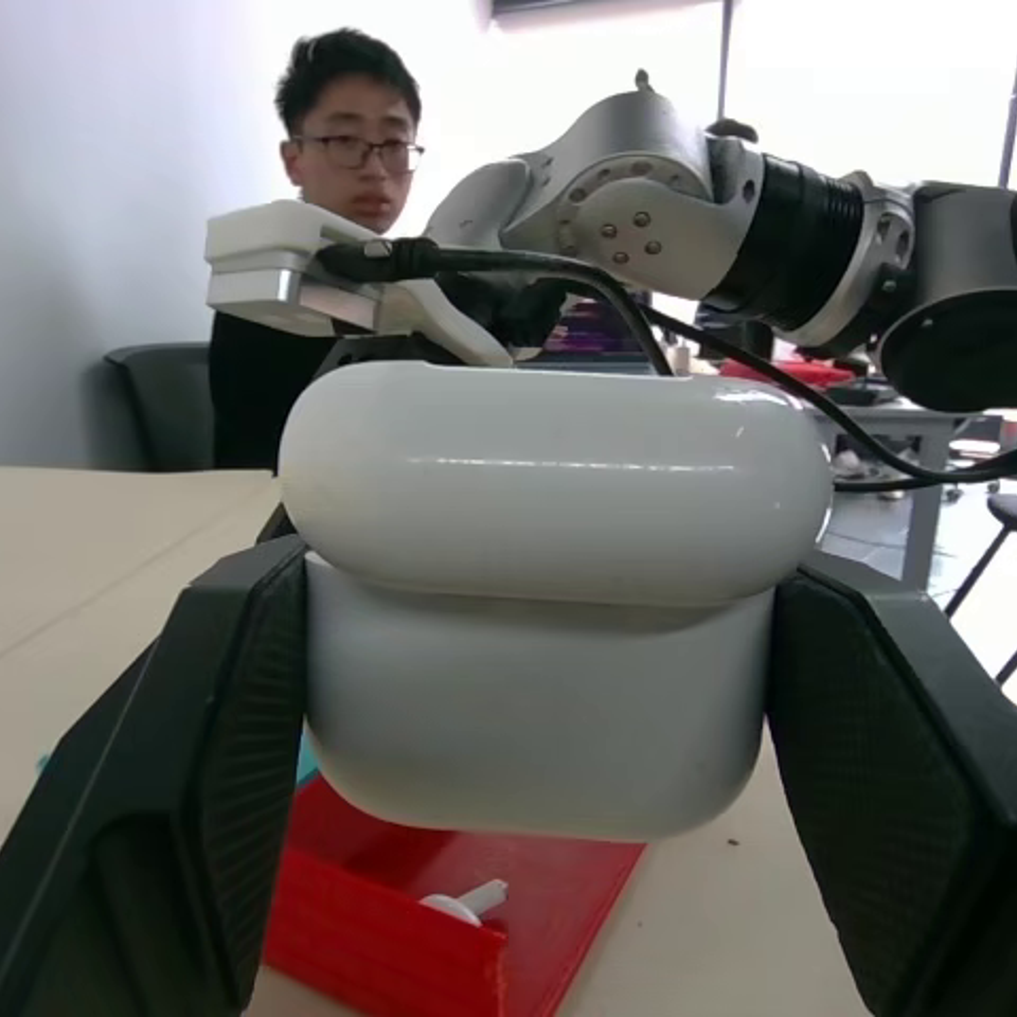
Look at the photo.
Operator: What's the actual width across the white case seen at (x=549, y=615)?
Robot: around 4.8 centimetres
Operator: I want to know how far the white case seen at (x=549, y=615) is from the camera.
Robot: around 8.5 centimetres
